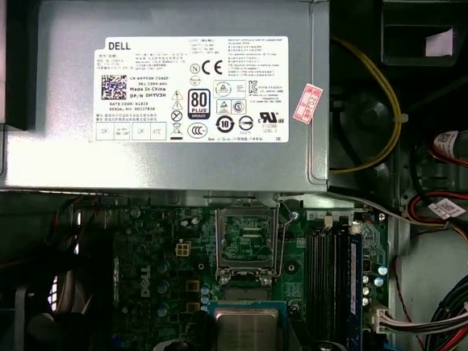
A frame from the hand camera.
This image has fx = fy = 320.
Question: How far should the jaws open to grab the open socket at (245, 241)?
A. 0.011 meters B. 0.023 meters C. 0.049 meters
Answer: C

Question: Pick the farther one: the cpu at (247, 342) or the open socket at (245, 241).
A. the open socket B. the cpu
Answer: A

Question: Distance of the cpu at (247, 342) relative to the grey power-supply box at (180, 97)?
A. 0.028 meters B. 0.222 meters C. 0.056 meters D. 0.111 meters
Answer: D

